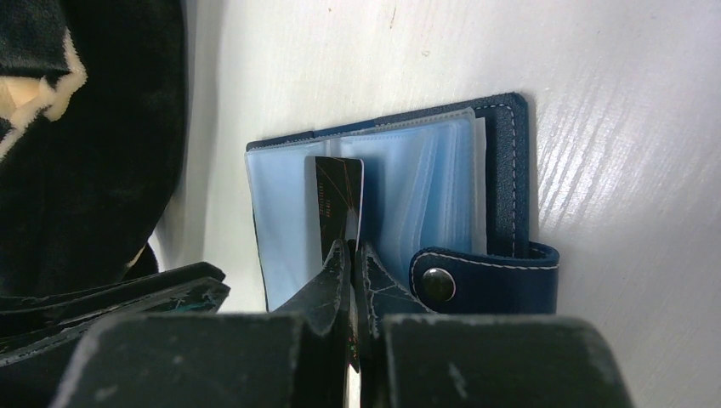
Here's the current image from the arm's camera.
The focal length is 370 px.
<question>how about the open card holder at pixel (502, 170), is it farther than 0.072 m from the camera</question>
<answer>Yes.</answer>
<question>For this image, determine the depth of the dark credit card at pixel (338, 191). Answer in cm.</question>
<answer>It's roughly 15.2 cm from the lens.</answer>
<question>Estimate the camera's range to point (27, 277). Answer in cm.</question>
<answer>25.9 cm, roughly.</answer>
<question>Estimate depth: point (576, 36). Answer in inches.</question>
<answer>Roughly 3.6 in from the viewpoint.</answer>
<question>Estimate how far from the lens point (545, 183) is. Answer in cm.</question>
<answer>It's 10.1 cm away.</answer>
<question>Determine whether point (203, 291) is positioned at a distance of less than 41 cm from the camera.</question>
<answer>Yes.</answer>
